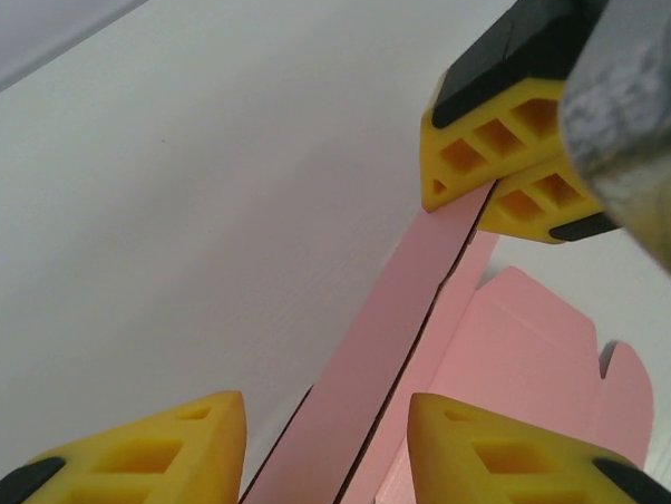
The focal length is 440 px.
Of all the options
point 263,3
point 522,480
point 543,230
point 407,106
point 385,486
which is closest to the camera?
point 522,480

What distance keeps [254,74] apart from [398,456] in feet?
1.172

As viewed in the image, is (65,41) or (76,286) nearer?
(76,286)

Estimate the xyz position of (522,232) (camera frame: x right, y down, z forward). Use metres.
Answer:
(0.058, -0.006, 0.136)

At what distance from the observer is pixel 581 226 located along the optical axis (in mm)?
124

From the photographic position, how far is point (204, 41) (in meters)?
0.443

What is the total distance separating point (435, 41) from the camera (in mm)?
447

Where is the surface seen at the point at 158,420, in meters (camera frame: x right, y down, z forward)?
(-0.031, 0.029, 0.075)

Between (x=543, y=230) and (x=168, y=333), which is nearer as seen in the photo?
(x=543, y=230)

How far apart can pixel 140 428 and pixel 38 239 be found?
0.341 metres

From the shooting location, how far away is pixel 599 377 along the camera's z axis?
28.8cm

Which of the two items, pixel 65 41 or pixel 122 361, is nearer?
pixel 122 361

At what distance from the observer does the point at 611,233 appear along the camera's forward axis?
33.8 cm

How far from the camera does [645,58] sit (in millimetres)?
41

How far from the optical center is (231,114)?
1.315ft

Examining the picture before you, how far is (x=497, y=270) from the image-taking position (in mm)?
323

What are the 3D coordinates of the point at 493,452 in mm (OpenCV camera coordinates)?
(26, 33, 72)

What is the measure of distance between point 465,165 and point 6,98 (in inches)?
18.23

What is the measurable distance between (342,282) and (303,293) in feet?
0.100

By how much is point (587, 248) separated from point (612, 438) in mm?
135

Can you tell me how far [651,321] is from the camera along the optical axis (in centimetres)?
30.8

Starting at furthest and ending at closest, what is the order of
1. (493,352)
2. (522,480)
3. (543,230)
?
(493,352), (543,230), (522,480)

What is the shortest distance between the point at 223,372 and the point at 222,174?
0.548 ft
